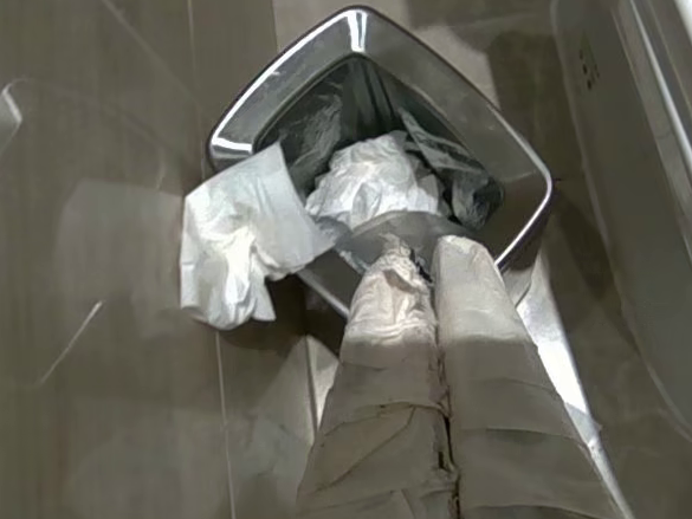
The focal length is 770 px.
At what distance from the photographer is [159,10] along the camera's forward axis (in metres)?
0.564

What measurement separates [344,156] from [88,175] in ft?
1.090

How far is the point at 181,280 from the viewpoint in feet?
1.652

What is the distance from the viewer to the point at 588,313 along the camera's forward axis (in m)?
0.780

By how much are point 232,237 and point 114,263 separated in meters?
0.133

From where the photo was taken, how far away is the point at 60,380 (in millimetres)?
338

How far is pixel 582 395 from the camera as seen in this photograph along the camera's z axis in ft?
2.493

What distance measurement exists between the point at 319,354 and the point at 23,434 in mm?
532

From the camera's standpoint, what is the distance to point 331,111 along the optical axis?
0.641m

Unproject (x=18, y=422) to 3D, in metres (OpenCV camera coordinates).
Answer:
(-0.130, 0.065, 0.301)

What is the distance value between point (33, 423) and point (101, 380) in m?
0.065

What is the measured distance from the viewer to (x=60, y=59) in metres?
0.397

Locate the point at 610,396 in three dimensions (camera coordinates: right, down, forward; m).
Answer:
(0.265, 0.138, 0.758)

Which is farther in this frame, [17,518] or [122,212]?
[122,212]

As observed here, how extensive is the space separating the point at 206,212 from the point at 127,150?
0.094 m

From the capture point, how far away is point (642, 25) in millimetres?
386

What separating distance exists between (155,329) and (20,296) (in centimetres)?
13.7

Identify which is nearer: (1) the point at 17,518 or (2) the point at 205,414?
(1) the point at 17,518

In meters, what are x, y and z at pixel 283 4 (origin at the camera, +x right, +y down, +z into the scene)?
(-0.077, -0.312, 0.966)

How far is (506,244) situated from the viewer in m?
0.511

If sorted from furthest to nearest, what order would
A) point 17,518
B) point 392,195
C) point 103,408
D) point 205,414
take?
point 392,195
point 205,414
point 103,408
point 17,518

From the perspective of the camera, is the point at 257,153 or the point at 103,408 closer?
the point at 103,408

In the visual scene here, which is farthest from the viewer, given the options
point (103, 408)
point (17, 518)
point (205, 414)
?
point (205, 414)
